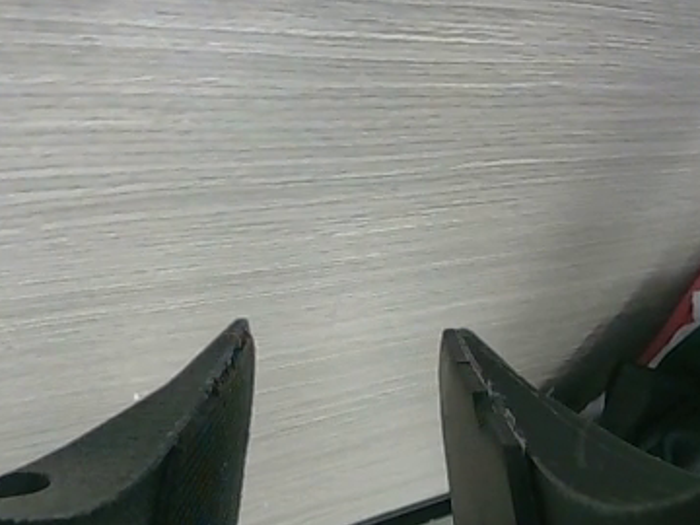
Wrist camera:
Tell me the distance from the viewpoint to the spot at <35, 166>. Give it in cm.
20.9 cm.
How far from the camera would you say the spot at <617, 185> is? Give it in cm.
35.3 cm.
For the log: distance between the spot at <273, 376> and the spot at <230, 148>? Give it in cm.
Around 12.8 cm.
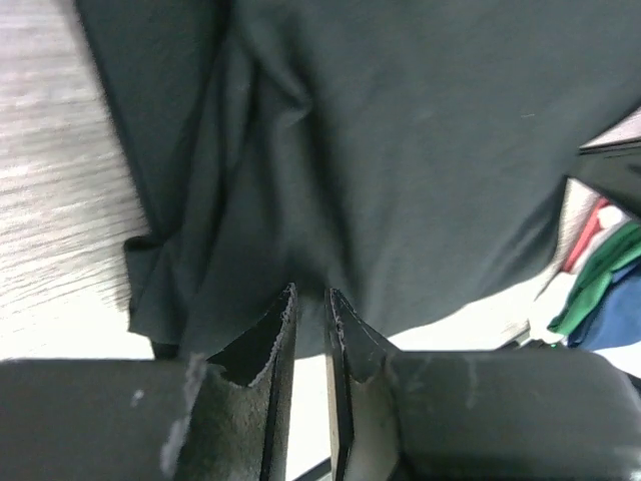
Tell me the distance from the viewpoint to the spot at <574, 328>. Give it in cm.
42.2 cm.
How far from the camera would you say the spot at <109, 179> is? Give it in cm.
11.9 cm.
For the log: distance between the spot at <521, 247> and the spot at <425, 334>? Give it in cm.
Around 10.2 cm.
